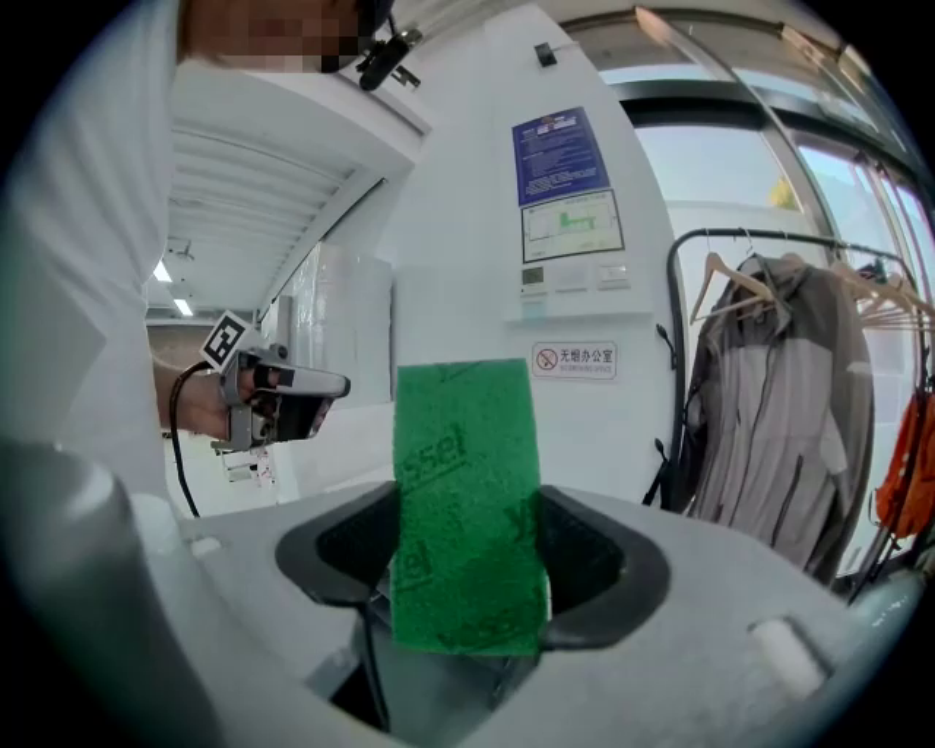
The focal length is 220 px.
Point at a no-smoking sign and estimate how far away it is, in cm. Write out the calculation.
Position in the image: (571, 360)
Endpoints: (574, 342), (574, 379)
Span in the image = 379 - 342 = 37 px
True span ≈ 10.9 cm
Distance = focal length · true span / span in the image = 220 · 10.9 / 37 = 64.8 cm
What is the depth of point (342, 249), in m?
0.81
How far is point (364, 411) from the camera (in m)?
0.84
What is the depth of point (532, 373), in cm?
69.4
